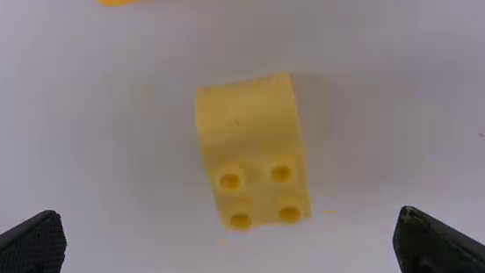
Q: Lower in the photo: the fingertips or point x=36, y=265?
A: point x=36, y=265
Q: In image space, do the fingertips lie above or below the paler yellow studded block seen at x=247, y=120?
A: below
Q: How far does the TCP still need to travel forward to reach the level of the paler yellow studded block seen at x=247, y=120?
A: around 23 mm
